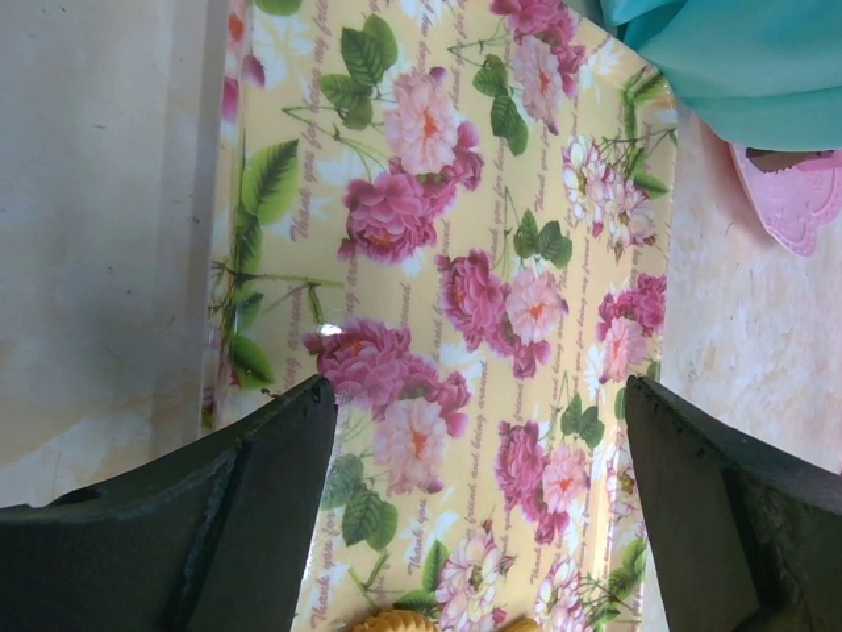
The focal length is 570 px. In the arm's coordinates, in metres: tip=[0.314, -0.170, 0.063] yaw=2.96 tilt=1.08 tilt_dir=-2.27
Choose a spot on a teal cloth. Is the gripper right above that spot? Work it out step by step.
Teal cloth: pixel (808, 75)
Spot straight below the gripper: (383, 376)
Offset right in the image: about 0.115 m
Offset up in the image: about 0.104 m
Image right, in the arm's axes = (cos(yaw), sin(yaw)) = (cos(2.96), sin(2.96)) = (-0.984, 0.181)
Image up, in the arm's axes = (-sin(yaw), cos(yaw)) = (-0.181, -0.984)
Move = offset right * image right + offset up * image up = 0.115 * (-0.984, 0.181) + 0.104 * (-0.181, -0.984) = (-0.132, -0.082) m
New position = tip + move = (0.314, -0.170) + (-0.132, -0.082) = (0.182, -0.252) m
Length of the move = sqrt((-0.132)^2 + (-0.082)^2) = 0.155 m
Lined up (within 0.02 m)? 0.155 >= 0.02, so no
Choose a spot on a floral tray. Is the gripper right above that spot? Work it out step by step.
Floral tray: pixel (444, 217)
Spot straight below the gripper: (383, 376)
Offset right in the image: about 0.023 m
Offset up in the image: about 0.054 m
Image right, in the arm's axes = (cos(yaw), sin(yaw)) = (cos(2.96), sin(2.96)) = (-0.984, 0.181)
Image up, in the arm's axes = (-sin(yaw), cos(yaw)) = (-0.181, -0.984)
Move = offset right * image right + offset up * image up = 0.023 * (-0.984, 0.181) + 0.054 * (-0.181, -0.984) = (-0.032, -0.049) m
New position = tip + move = (0.314, -0.170) + (-0.032, -0.049) = (0.282, -0.219) m
Length of the move = sqrt((-0.032)^2 + (-0.049)^2) = 0.059 m
Lined up (within 0.02 m)? 0.059 >= 0.02, so no
